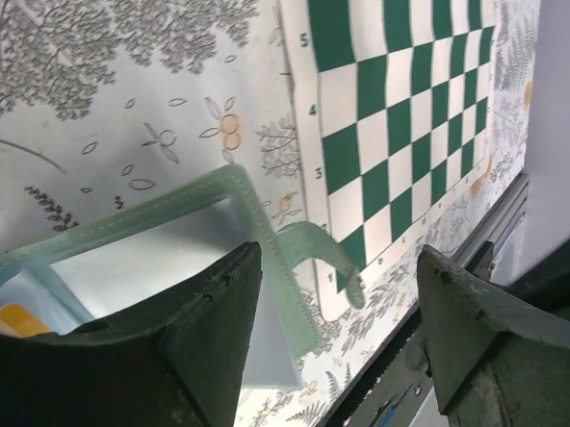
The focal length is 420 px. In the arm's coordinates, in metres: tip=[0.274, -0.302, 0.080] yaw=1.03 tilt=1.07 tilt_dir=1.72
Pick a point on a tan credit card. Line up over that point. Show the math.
Tan credit card: pixel (12, 321)
Where the gripper would land: (210, 216)
Error right in the image: about -0.081 m
Error up in the image: about -0.010 m
Image right, in the arm's axes = (cos(yaw), sin(yaw)) = (cos(1.03), sin(1.03)) = (0.515, 0.857)
Image up, in the arm's axes = (-sin(yaw), cos(yaw)) = (-0.857, 0.515)
Move = error right * image right + error up * image up = -0.081 * (0.515, 0.857) + (-0.010) * (-0.857, 0.515) = (-0.033, -0.075) m
Target = tip + move = (0.274, -0.302) + (-0.033, -0.075) = (0.241, -0.377) m
Length of the move = sqrt((-0.033)^2 + (-0.075)^2) = 0.082 m
Lined up to begin with (within 0.02 m)? 0.082 >= 0.02, so no
